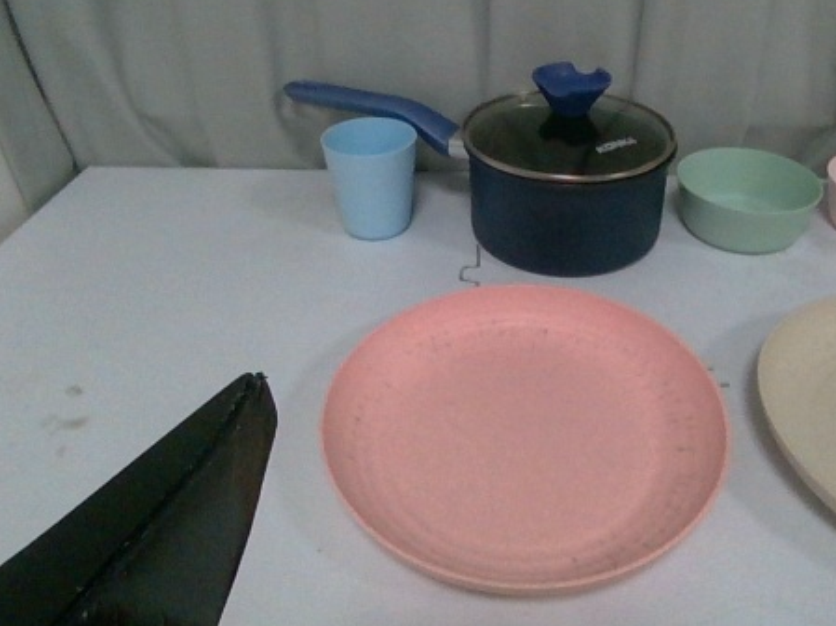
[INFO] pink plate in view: yes
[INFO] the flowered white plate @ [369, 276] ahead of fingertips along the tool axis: no flowered white plate in this image
